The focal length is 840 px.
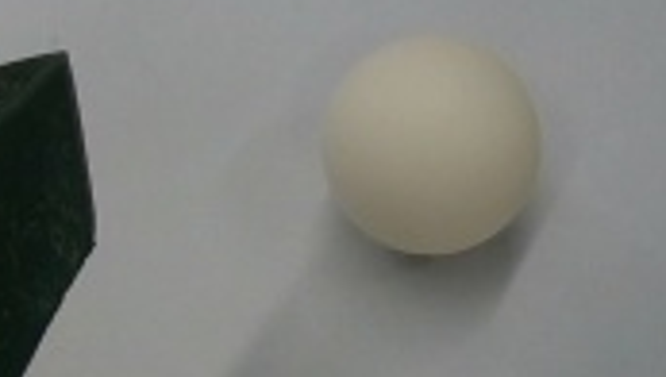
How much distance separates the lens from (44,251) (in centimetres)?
8.9

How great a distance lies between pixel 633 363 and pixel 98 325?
0.329 feet

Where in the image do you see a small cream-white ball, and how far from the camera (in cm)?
[433,140], 13.6 cm

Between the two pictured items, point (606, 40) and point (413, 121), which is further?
point (606, 40)

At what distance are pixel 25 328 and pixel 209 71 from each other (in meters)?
0.108

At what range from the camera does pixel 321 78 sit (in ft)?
0.609

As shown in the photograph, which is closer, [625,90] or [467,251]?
[467,251]

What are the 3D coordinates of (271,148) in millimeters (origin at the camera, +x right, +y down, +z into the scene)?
(-13, -9, 177)

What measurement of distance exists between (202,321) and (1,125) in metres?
0.083

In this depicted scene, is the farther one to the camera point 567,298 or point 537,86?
point 537,86

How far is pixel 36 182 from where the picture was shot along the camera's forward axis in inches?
3.44

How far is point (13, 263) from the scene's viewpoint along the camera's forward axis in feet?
0.273

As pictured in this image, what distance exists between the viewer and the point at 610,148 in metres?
0.179

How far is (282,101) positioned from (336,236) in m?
0.034

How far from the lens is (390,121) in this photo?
138mm

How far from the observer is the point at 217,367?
0.154m

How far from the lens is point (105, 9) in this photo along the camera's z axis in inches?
7.63

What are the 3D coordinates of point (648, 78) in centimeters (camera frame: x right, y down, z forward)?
(7.3, -2.5, 18.8)
